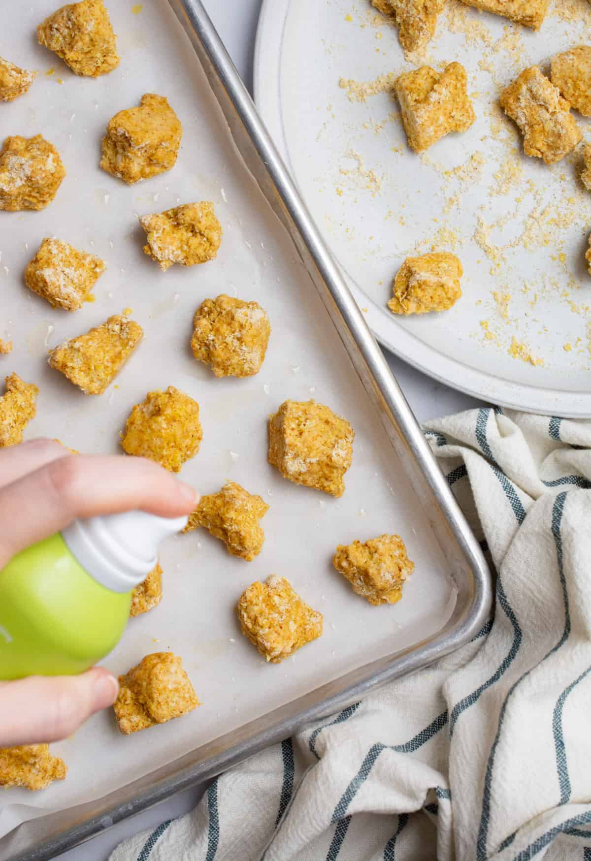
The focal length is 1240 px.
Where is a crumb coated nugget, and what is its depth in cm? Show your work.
Location: (540, 116)
Edges: (518, 76), (563, 157)
Size in the image = √((563 − 518)² + (157 − 76)²) = 93 px
Actual size ≈ 3.6 cm
Distance = focal length × actual size ÷ size in the image = 1240 × 3.6 ÷ 93 = 48.0 cm
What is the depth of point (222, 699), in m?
0.463
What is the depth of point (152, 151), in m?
0.449
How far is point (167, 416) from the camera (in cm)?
44.6
